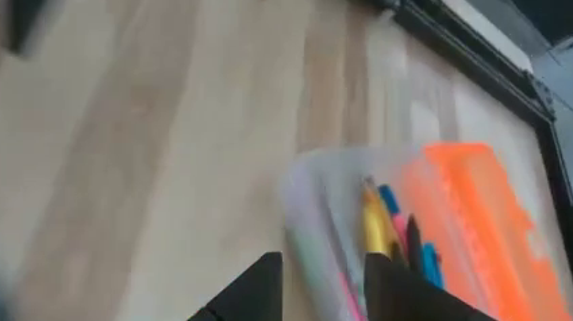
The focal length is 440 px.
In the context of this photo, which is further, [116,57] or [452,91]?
[452,91]

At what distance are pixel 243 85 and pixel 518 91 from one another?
17.26 inches

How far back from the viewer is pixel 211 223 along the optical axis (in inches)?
9.88

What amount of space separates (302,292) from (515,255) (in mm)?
253

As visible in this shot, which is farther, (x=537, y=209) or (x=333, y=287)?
(x=537, y=209)

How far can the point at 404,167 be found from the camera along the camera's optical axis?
34.9cm

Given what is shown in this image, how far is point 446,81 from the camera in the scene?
0.52 metres

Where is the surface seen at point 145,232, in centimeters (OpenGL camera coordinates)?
(-7.3, -3.8, -22.5)

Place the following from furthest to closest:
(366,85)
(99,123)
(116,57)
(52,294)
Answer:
(366,85)
(116,57)
(99,123)
(52,294)

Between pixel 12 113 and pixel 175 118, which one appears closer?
pixel 12 113

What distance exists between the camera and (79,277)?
0.20 meters

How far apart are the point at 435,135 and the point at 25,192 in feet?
1.22

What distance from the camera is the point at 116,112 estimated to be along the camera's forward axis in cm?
24.7

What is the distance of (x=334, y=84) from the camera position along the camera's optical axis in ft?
1.25

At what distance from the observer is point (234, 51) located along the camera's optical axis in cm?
32.5

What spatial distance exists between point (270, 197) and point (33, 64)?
0.500 feet

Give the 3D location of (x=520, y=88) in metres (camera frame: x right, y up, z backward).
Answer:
(0.320, 0.098, -0.607)

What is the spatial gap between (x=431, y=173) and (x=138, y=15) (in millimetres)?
237

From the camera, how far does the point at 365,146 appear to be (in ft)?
1.22

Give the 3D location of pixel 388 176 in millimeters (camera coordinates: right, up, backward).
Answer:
(81, -13, -349)

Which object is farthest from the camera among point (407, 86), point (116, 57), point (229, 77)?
point (407, 86)

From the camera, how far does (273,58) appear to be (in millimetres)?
348

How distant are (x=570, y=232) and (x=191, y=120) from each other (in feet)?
1.62
